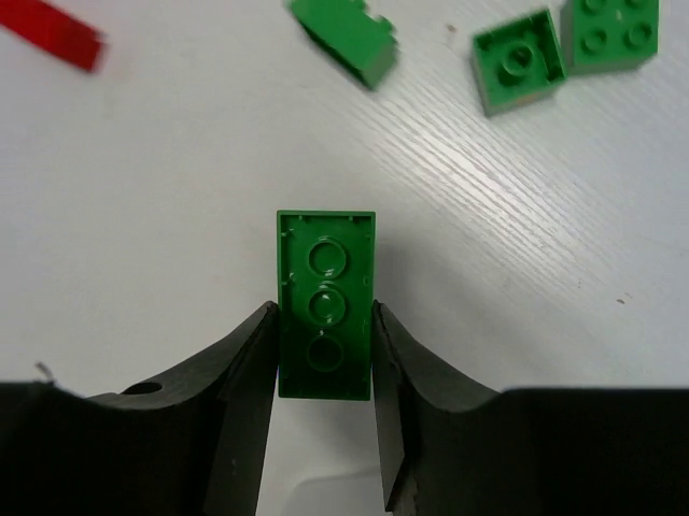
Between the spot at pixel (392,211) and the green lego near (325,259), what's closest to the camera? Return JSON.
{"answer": "green lego near (325,259)"}
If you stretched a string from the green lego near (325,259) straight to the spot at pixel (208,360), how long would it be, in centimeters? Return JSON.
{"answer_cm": 5.9}
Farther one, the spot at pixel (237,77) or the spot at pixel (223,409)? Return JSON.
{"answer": "spot at pixel (237,77)"}
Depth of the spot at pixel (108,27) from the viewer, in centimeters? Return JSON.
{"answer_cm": 23.3}
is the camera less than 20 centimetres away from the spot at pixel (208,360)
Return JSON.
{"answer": true}
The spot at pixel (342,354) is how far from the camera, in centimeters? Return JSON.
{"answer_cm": 13.8}
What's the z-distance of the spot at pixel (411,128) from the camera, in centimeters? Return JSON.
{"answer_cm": 20.4}
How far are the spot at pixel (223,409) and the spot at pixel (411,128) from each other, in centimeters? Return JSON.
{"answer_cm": 16.8}
